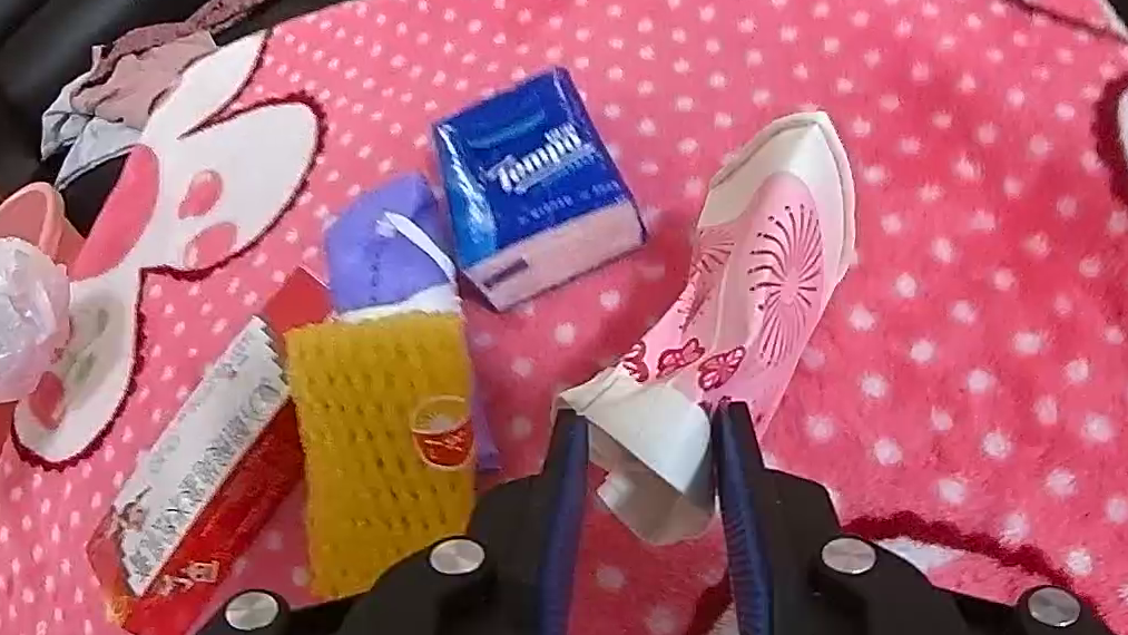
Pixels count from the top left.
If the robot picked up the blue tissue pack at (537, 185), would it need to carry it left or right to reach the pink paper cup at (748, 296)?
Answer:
right
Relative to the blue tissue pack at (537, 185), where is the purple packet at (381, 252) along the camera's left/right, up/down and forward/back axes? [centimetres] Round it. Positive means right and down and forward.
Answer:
[-5, 2, -1]
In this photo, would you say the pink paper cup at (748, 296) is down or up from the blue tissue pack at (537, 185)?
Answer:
down
